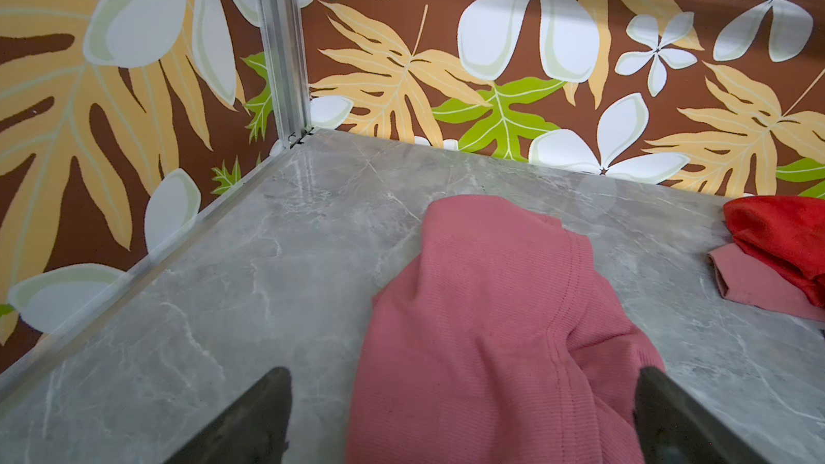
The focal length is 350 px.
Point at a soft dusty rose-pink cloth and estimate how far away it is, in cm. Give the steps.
Position in the image: (507, 353)
Endpoints: (362, 347), (662, 362)
Apparent span = √((662 - 362)² + (362 - 347)²) = 300 px
Real span ≈ 17.8 cm
Depth = focal length × real span / apparent span = 350 × 17.8 / 300 = 20.8 cm
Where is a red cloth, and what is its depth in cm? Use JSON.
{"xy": [817, 239], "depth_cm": 32.7}
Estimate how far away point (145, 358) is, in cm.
22.0
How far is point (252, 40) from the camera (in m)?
0.44
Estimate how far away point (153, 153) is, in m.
0.33
